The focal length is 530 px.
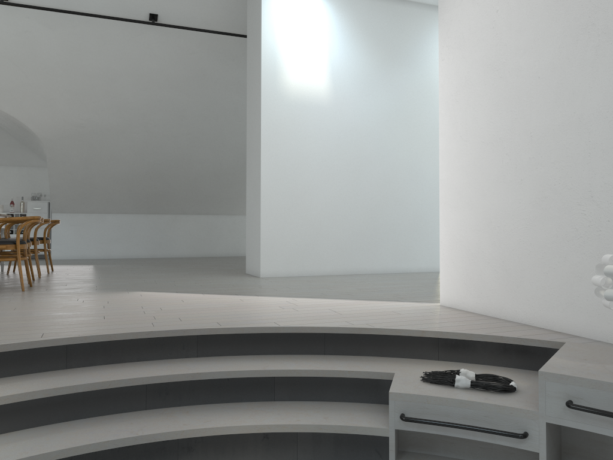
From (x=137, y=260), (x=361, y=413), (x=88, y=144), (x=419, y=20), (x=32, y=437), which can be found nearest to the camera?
(x=32, y=437)

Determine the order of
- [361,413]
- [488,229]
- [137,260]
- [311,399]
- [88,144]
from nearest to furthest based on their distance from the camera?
[361,413] < [311,399] < [488,229] < [88,144] < [137,260]

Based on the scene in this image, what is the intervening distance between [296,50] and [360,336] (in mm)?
4633

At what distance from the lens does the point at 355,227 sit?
710cm

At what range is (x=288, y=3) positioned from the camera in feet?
22.4

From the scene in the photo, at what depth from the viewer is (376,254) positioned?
721cm

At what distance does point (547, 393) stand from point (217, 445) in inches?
59.8

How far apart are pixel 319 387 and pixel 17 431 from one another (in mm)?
1492

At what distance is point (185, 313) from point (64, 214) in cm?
777

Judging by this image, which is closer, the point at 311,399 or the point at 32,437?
the point at 32,437

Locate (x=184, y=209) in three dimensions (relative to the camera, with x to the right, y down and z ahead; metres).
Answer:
(-2.57, -0.09, 11.19)

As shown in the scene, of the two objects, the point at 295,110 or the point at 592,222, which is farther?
the point at 295,110

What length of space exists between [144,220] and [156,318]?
7.82 metres

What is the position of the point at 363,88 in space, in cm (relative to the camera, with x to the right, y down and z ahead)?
(78, -170, 720)

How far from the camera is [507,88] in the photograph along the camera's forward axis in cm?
355

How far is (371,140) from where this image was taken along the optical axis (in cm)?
723

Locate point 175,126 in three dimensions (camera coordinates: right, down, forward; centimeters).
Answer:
(-230, -153, 930)

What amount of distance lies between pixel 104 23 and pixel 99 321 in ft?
18.0

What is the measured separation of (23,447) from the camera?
7.55 feet

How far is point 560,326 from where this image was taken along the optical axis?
3123 mm

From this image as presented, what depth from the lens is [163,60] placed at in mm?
8195

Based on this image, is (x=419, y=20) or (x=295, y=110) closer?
(x=295, y=110)

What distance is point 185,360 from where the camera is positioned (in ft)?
10.2
